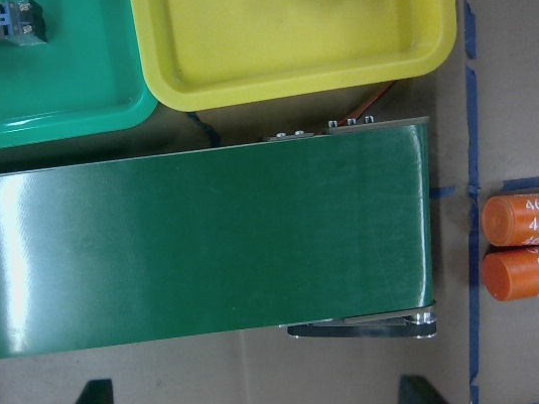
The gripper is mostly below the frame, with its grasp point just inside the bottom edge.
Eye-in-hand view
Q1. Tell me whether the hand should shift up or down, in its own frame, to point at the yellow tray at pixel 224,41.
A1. up

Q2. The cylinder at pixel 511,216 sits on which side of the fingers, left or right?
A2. right

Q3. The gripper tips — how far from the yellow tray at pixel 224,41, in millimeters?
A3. 325

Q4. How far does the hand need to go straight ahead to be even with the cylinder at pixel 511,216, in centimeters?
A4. 25.4

